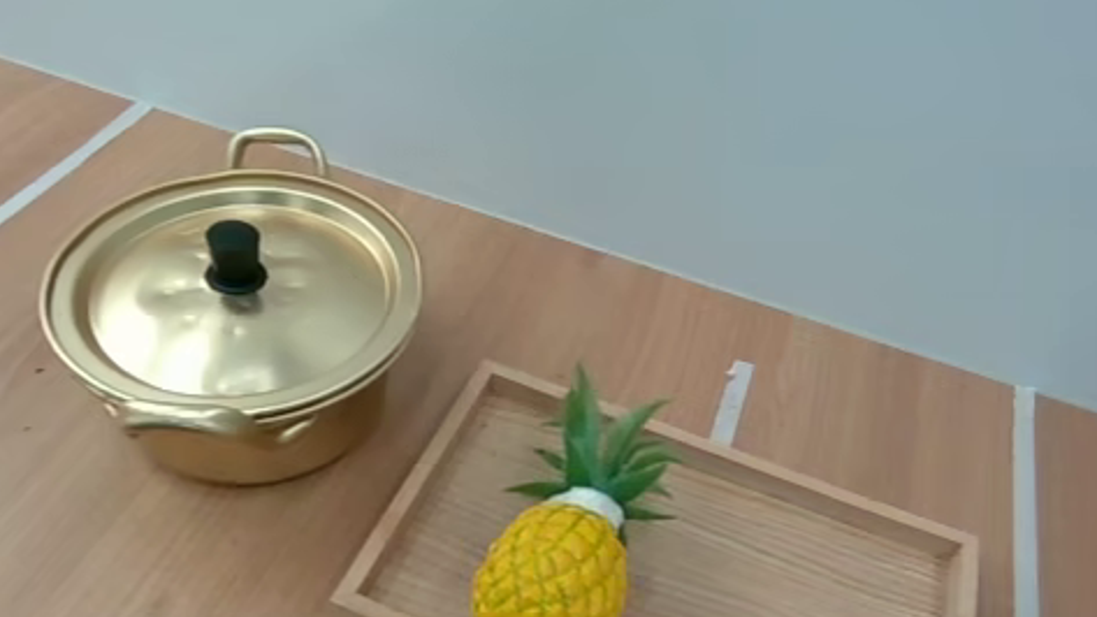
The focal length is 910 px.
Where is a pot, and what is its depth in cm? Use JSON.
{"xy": [249, 444], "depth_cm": 37.1}
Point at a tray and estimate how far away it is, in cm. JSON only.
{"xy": [789, 613], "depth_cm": 40.9}
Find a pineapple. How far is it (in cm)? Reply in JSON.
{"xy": [555, 578], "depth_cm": 34.1}
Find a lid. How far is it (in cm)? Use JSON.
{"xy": [321, 293], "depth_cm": 41.7}
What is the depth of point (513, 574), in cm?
34.4
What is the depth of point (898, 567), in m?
0.432
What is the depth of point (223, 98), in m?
0.604
